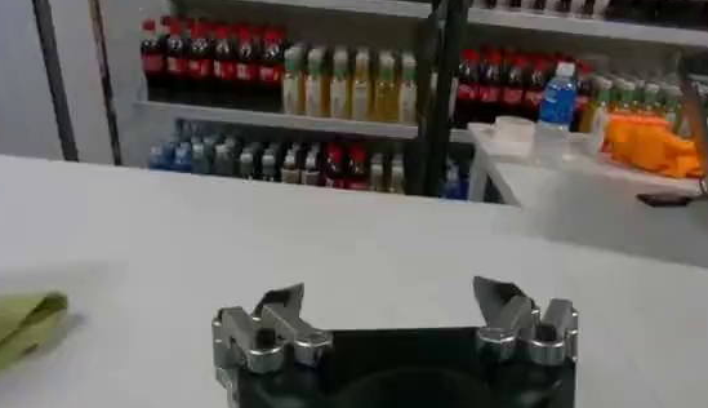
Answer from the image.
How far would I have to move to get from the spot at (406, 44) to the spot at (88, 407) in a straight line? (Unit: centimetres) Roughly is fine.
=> Approximately 153 cm
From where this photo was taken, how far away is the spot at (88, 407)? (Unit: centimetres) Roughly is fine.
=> Approximately 29 cm
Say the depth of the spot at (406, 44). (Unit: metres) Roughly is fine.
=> Approximately 1.58 m
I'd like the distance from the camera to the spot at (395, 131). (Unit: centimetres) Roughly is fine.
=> Approximately 134 cm
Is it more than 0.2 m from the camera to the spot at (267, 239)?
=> Yes
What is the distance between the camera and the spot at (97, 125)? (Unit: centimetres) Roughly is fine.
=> Approximately 205 cm
